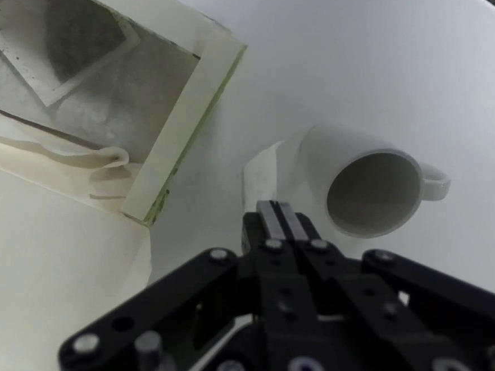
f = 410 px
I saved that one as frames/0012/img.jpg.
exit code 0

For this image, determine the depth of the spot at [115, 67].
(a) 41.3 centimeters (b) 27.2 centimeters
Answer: b
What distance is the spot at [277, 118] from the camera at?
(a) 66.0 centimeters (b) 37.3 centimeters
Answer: b
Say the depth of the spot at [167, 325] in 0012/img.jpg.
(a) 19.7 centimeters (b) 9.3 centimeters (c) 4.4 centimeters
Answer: b
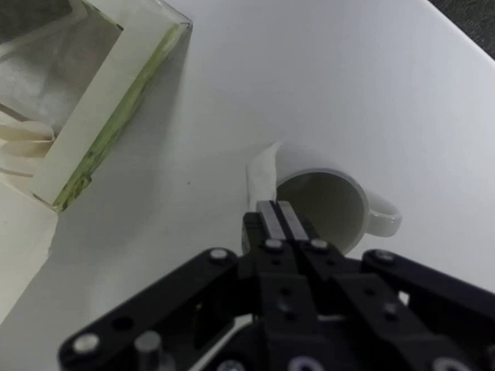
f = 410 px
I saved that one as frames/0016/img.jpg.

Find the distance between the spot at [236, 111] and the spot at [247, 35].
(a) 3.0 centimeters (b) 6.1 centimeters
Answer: b
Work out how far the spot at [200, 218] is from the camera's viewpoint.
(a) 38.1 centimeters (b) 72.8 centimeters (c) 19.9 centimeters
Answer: a
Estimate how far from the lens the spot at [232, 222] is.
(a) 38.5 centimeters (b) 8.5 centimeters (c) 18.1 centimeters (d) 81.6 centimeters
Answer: a
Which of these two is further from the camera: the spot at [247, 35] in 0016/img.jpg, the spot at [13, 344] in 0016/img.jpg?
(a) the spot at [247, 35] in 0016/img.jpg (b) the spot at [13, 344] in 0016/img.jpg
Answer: b
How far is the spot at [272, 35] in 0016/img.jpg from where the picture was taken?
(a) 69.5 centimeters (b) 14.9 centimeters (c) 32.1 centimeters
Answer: c
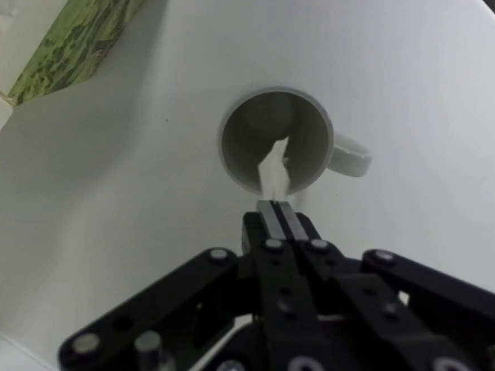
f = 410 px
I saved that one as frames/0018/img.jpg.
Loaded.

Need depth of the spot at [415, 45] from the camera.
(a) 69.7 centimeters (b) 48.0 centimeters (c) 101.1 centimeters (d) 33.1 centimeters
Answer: d
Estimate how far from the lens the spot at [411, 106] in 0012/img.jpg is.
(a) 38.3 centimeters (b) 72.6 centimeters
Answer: a
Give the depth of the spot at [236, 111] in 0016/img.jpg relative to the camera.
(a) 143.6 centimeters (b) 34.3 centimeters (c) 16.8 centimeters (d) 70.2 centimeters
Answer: b
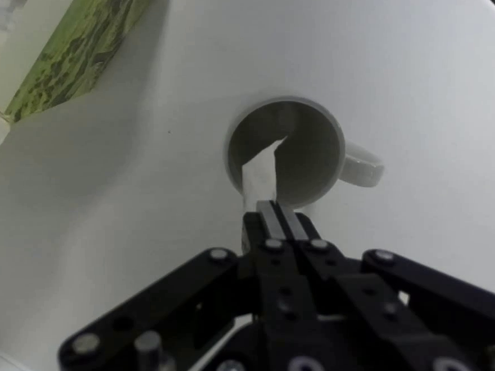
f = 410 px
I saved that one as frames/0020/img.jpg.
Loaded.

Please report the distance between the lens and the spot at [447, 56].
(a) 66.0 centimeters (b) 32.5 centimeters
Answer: b
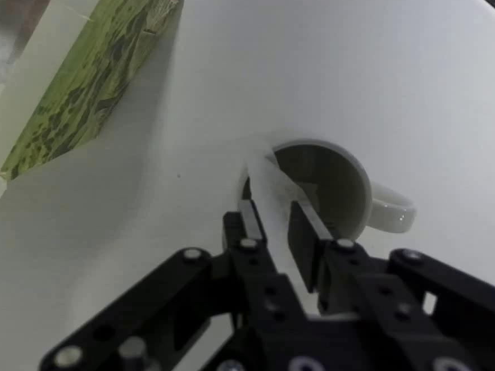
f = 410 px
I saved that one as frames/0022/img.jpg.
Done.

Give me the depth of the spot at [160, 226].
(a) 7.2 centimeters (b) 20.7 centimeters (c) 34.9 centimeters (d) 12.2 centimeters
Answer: c
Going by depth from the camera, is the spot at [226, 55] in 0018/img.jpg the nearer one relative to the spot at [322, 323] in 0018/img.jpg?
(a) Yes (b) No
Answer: b
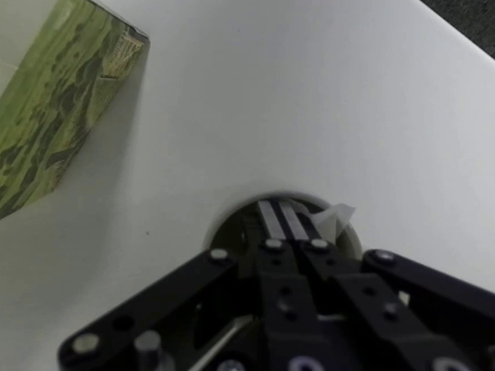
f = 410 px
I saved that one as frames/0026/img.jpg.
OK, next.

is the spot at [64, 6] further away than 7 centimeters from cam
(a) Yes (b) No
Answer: a
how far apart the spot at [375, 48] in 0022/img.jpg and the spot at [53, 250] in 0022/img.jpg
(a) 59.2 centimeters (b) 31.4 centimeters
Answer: b
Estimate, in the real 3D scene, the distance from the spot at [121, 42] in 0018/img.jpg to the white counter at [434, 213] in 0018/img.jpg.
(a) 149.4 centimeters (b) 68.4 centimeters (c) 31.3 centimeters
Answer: c
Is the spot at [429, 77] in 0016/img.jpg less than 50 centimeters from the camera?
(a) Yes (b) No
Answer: a
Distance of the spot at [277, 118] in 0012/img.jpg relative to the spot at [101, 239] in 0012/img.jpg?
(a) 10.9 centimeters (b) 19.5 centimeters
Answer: b
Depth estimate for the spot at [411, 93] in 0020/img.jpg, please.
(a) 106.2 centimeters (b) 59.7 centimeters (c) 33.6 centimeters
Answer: c
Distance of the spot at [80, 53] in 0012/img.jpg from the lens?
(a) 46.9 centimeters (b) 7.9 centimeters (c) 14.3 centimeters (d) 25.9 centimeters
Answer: d
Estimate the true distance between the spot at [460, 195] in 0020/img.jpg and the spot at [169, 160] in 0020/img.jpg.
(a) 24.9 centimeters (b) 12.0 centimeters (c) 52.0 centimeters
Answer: a
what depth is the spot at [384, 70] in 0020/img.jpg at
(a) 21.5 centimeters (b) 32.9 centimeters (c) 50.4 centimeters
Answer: b
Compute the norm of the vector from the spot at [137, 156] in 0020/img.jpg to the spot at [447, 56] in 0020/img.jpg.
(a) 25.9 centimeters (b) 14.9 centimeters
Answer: a
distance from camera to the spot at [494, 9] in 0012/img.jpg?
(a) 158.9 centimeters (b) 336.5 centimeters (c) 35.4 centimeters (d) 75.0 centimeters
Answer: c
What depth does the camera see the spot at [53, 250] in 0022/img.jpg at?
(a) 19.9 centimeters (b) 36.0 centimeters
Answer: b
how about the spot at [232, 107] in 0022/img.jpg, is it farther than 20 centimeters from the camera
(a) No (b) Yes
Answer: b
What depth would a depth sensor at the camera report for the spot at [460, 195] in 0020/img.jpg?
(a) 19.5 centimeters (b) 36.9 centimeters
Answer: b
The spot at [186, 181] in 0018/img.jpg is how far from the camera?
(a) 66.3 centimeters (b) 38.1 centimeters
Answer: b
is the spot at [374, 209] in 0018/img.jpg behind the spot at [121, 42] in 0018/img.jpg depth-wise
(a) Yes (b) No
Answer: a
